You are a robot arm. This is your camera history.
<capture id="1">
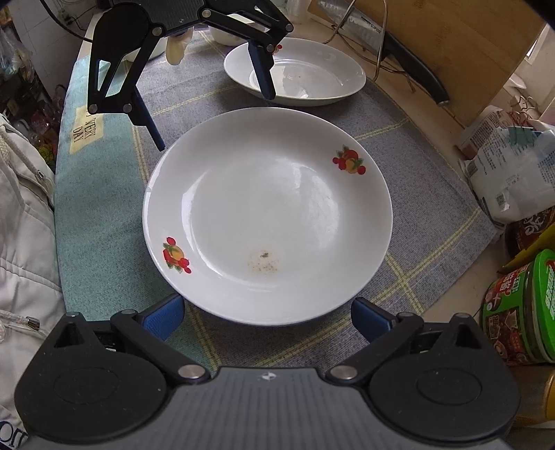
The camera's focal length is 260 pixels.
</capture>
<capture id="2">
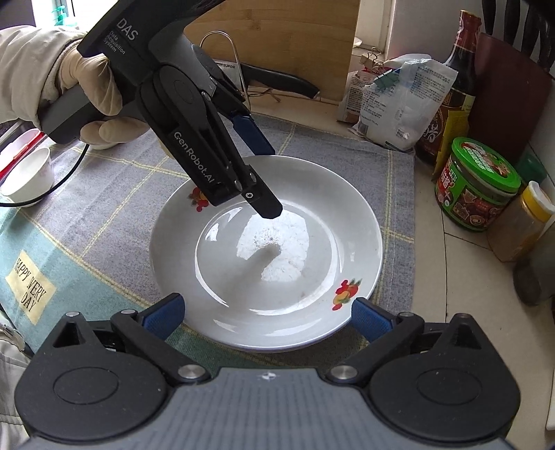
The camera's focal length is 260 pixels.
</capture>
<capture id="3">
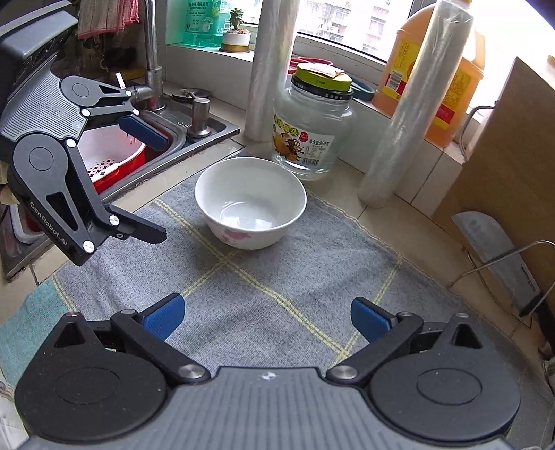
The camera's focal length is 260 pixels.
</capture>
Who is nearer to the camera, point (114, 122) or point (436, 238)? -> Point (114, 122) is closest.
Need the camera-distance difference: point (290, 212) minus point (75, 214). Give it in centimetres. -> The gap is 15.4 centimetres.
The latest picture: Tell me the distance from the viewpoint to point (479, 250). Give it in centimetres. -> That's 23.6 centimetres.
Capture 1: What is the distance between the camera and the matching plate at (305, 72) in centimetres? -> Around 30.2 centimetres.
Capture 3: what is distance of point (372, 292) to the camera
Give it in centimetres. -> The depth is 25.8 centimetres.
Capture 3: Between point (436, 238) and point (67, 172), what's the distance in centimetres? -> My estimate is 43.4 centimetres.
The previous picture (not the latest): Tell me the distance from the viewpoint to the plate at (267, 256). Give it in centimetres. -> Close to 19.6 centimetres.
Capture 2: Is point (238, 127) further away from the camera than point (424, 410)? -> Yes.
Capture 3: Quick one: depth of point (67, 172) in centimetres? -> Roughly 12.3 centimetres.
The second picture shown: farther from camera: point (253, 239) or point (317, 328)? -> Point (253, 239) lies farther out.
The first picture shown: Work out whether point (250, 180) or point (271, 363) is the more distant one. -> Point (250, 180) is further away.
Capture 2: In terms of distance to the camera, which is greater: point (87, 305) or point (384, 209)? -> It would be point (384, 209).
